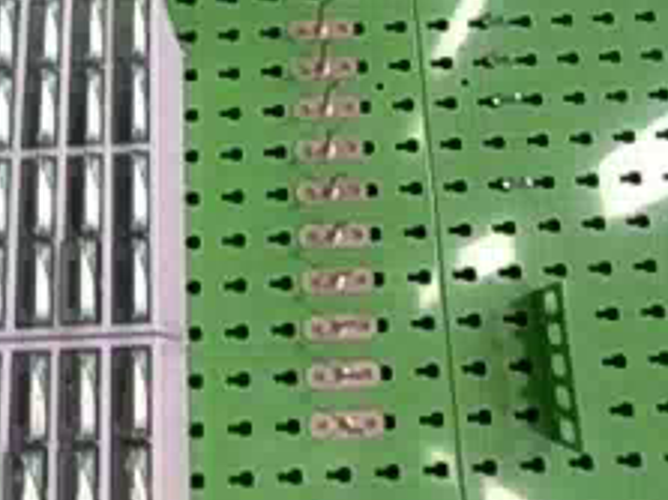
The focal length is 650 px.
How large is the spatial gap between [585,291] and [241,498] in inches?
16.70

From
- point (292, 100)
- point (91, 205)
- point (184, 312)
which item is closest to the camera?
point (91, 205)

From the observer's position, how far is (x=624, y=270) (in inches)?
28.78

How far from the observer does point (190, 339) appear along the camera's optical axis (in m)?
0.696

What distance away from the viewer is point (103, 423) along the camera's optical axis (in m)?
0.519

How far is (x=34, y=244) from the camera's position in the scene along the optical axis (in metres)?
0.542

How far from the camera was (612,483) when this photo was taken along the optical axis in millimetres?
690

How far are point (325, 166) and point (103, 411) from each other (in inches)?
13.99

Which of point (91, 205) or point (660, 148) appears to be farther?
point (660, 148)

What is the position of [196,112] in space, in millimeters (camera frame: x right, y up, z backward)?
(-161, 160, -734)

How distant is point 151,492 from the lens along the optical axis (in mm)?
517

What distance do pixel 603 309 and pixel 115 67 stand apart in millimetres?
560

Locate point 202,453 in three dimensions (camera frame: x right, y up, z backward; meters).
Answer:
(-0.137, -0.210, -0.667)

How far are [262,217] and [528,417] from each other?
13.91 inches

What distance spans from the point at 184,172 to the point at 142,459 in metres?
0.316

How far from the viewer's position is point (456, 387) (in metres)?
0.697

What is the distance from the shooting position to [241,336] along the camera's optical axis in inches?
28.10

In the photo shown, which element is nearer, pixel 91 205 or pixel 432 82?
pixel 91 205

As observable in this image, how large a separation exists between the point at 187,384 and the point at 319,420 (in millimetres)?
142

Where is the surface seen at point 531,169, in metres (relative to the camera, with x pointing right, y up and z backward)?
(0.220, 0.092, -0.744)

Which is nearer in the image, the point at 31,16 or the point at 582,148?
the point at 31,16

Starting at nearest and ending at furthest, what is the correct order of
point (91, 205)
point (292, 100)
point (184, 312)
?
1. point (91, 205)
2. point (184, 312)
3. point (292, 100)

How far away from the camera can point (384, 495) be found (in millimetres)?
672
